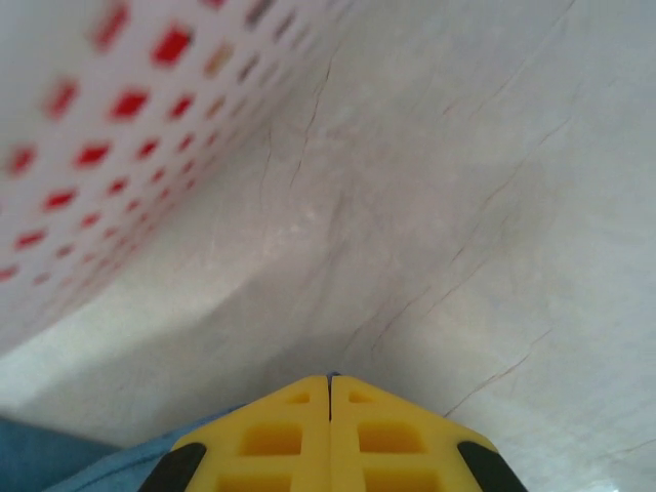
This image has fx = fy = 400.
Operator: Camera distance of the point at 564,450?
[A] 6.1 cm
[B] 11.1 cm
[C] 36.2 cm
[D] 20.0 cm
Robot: [B] 11.1 cm
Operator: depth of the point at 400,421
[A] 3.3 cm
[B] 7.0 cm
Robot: [B] 7.0 cm
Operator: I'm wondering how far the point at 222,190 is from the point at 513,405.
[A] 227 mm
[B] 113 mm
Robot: [B] 113 mm
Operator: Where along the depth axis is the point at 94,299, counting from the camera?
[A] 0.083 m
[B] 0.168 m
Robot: [B] 0.168 m
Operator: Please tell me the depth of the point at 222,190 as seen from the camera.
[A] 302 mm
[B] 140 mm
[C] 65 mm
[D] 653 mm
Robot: [B] 140 mm
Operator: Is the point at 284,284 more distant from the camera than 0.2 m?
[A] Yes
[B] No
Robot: [B] No
